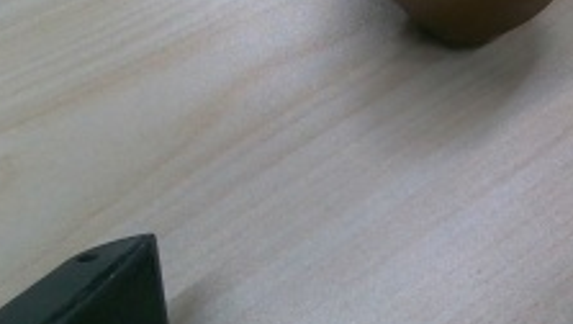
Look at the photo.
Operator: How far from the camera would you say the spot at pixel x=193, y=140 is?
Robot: about 12.7 cm
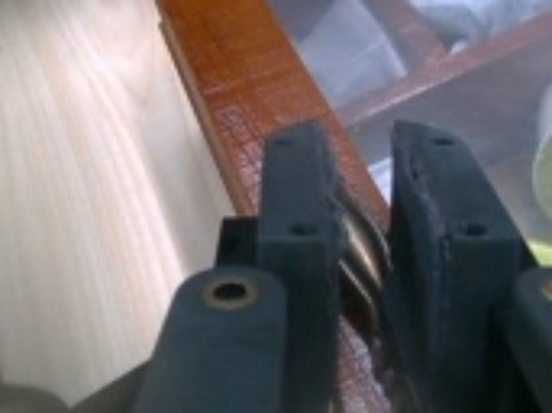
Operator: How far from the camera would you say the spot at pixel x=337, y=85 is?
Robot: about 17.4 cm
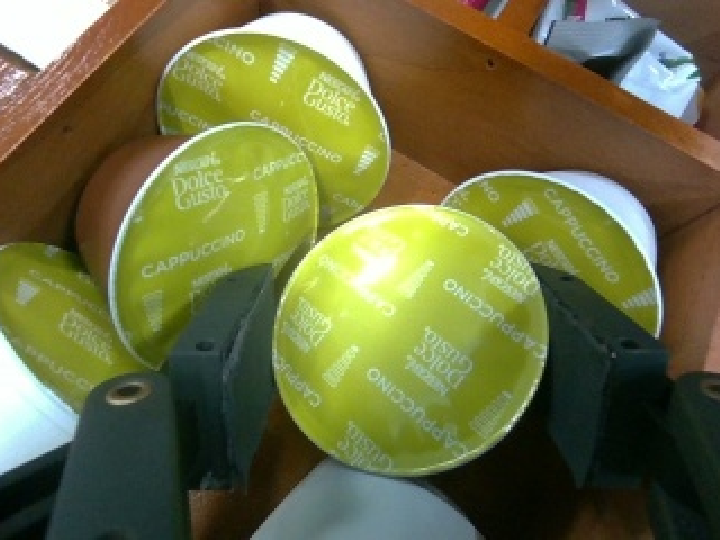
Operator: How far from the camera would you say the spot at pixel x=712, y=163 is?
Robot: about 10.1 cm
